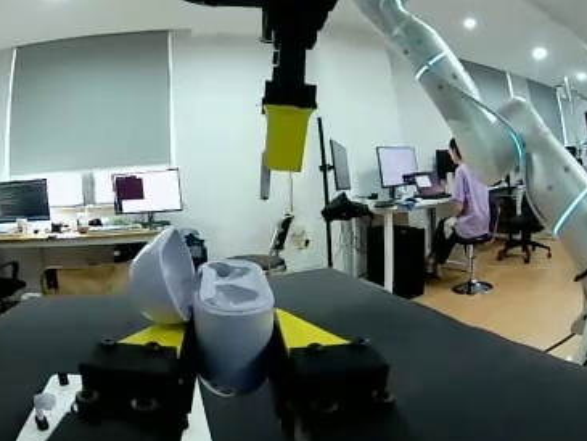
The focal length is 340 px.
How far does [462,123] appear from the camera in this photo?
57.4 centimetres

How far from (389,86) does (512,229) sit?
6.599ft

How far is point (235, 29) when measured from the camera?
2711mm

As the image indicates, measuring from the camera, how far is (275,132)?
0.173 metres

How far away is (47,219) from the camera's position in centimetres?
209.1

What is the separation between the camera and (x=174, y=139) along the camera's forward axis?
2.618 meters

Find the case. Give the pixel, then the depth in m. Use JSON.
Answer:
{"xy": [217, 311], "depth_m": 0.105}

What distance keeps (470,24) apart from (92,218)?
3.995 m

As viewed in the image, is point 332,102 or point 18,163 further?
point 332,102

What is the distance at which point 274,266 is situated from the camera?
176.9 cm

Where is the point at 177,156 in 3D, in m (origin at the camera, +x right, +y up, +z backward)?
(-0.947, 0.519, -2.637)

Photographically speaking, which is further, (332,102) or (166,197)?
(332,102)

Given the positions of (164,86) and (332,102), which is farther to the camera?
(332,102)

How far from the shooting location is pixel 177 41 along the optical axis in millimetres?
2566

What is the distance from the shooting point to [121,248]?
2.204 m

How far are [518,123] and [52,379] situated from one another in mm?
800

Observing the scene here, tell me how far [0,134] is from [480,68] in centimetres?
566.8

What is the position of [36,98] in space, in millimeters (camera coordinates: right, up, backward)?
(-2191, 1022, -2159)
